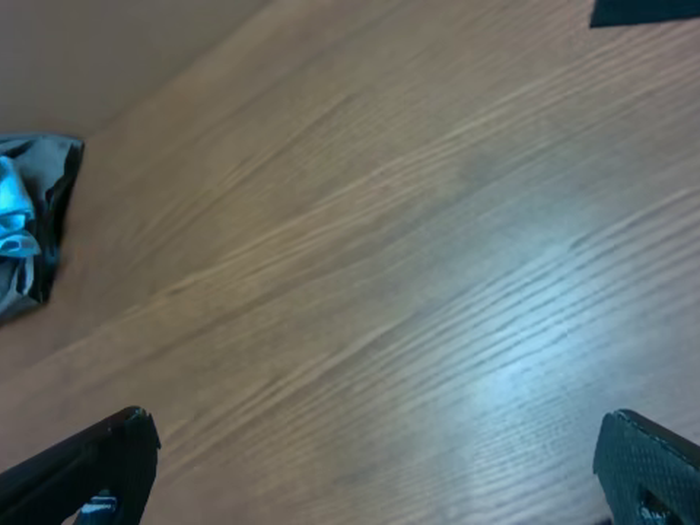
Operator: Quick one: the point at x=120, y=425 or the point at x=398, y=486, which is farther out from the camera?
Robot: the point at x=398, y=486
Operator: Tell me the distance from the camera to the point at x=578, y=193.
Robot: ~389 millimeters
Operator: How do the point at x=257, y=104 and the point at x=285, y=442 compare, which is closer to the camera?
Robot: the point at x=285, y=442
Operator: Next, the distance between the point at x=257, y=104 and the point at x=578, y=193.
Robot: ~429 millimeters
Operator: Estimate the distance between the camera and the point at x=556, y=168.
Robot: ~406 millimeters
